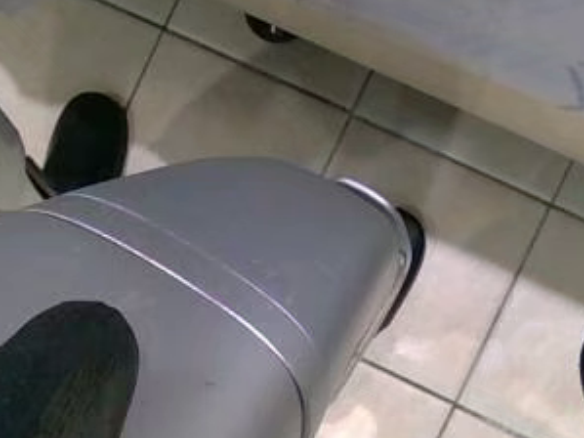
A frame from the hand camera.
what is distance of the spot at (252, 380) to the camera
Answer:
approx. 16 centimeters
The spot at (452, 57) closer than the spot at (446, 302)? Return a boolean.
Answer:
true
Please report the distance between the lens and the spot at (487, 401).
Answer:
approx. 66 centimeters
